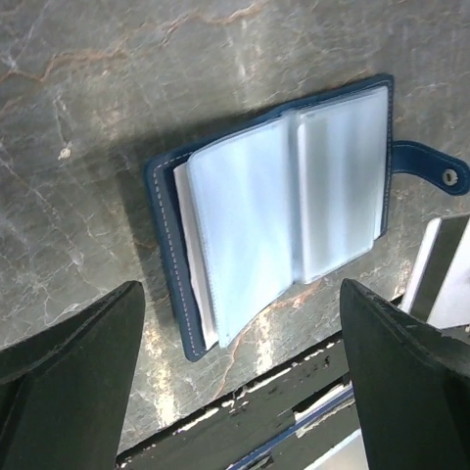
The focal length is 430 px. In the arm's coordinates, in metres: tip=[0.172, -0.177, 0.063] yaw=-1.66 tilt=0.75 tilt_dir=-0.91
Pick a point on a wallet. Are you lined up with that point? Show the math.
Wallet: at (268, 193)
Where the gripper would land if lowered straight down: (196, 256)
Gap right in the image ≈ 0.044 m
Gap up in the image ≈ 0.016 m
Image right, in the arm's axes = (cos(yaw), sin(yaw)) = (cos(-1.66), sin(-1.66)) = (-0.089, -0.996)
Image up, in the arm's axes = (-sin(yaw), cos(yaw)) = (0.996, -0.089)
Move = gap right * image right + gap up * image up = 0.044 * (-0.089, -0.996) + 0.016 * (0.996, -0.089) = (0.012, -0.045) m
New position = tip + move = (0.172, -0.177) + (0.012, -0.045) = (0.184, -0.222) m
Distance to move = sqrt(0.012^2 + (-0.045)^2) = 0.047 m
Lined up (within 0.02 m)? 0.047 >= 0.02, so no
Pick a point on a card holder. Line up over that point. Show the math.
Card holder: at (413, 159)
Where the gripper would land if lowered straight down: (196, 256)
Gap right in the image ≈ 0.151 m
Gap up in the image ≈ 0.019 m
Image right, in the arm's axes = (cos(yaw), sin(yaw)) = (cos(-1.66), sin(-1.66)) = (-0.089, -0.996)
Image up, in the arm's axes = (-sin(yaw), cos(yaw)) = (0.996, -0.089)
Move = gap right * image right + gap up * image up = 0.151 * (-0.089, -0.996) + 0.019 * (0.996, -0.089) = (0.005, -0.152) m
New position = tip + move = (0.172, -0.177) + (0.005, -0.152) = (0.177, -0.329) m
Distance to move = sqrt(0.005^2 + (-0.152)^2) = 0.152 m
Already lined up (within 0.02 m)? 0.152 >= 0.02, so no
